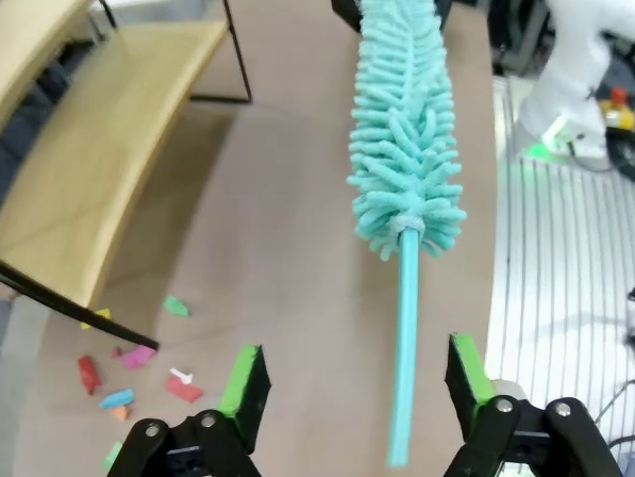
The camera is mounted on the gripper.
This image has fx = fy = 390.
Query: Tell me which of pixel (x=243, y=167) and pixel (x=141, y=134) sits nearer to the lens.
Result: I'd say pixel (x=141, y=134).
Query: How far into the scene is pixel (x=414, y=76), counting from the camera?
Result: It's 0.245 m away.
Query: From this vantage point, how far off is pixel (x=271, y=349)?
Result: Pixel (x=271, y=349) sits about 0.440 m away.
Query: Given pixel (x=62, y=35) and pixel (x=109, y=118), return the one closer to the camera.
Result: Pixel (x=62, y=35), it seems.
Query: Distance of pixel (x=206, y=398) from the lens?
Result: I'd estimate 0.417 m.
